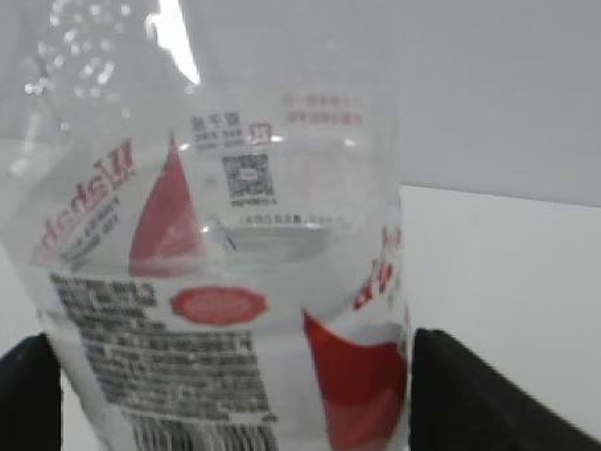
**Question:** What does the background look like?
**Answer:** Plain, pale grey and white

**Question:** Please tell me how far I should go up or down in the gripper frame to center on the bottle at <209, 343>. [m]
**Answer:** 0.018 metres up

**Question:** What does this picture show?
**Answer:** A clear plastic bottle with a red and white printed label is seen up close against a plain pale background, with dark gripper parts at the lower edges.

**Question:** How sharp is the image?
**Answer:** Somewhat blurry, with soft detail

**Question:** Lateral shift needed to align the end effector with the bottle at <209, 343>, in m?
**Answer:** 0.004 metres to the left

